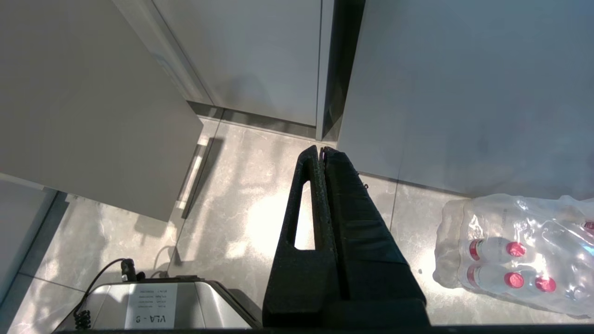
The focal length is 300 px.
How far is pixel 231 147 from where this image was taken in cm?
94.5

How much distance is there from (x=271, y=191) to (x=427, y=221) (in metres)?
0.463

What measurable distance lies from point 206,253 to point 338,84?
589 mm

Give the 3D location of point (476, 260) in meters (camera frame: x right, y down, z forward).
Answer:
(0.447, 0.236, 0.752)

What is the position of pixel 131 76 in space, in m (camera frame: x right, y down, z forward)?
(-0.330, -0.177, 0.582)

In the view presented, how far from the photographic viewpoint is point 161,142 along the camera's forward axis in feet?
2.409

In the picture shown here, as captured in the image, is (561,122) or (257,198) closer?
(561,122)

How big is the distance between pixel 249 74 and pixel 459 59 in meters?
0.449

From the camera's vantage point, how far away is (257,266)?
2.761ft

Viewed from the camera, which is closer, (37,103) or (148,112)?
(37,103)

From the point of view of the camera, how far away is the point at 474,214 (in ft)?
2.702

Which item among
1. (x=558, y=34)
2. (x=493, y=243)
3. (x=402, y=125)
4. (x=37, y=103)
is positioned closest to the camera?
(x=558, y=34)

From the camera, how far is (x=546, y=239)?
674mm

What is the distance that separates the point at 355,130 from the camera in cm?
65.7

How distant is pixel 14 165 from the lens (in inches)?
16.26

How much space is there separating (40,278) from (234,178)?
621 millimetres

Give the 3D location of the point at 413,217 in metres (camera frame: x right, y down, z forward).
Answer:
(0.331, 0.146, 0.870)

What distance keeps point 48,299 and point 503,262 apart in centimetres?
120.2

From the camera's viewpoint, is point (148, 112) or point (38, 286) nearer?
point (148, 112)

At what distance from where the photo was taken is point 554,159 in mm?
564

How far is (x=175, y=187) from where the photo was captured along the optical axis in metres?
0.846

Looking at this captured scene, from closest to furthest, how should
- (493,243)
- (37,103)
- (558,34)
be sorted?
1. (558,34)
2. (37,103)
3. (493,243)

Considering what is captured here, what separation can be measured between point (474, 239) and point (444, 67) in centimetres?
56.9
